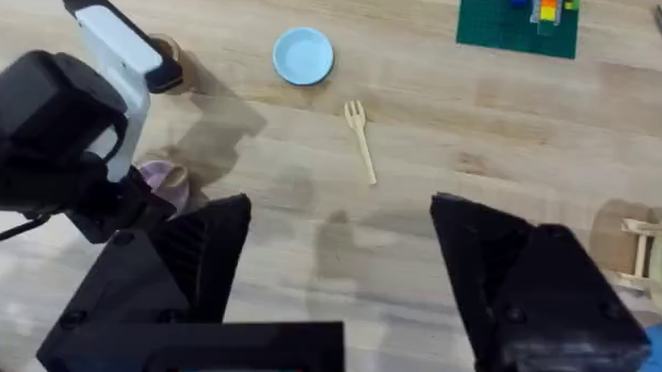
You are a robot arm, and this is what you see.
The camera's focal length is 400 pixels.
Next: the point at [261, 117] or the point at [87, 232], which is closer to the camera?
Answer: the point at [87, 232]
